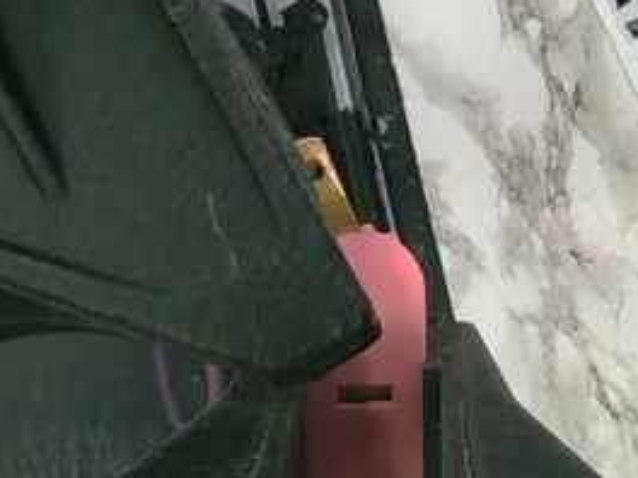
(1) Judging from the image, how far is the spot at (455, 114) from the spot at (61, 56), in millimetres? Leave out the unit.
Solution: 452
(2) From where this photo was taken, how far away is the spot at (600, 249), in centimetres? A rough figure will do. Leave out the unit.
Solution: 47
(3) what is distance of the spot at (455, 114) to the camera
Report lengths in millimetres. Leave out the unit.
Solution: 540
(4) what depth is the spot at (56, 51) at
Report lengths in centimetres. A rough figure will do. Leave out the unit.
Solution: 10
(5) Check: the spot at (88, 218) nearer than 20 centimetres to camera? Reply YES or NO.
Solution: YES
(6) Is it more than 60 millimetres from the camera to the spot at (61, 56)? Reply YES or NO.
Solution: YES
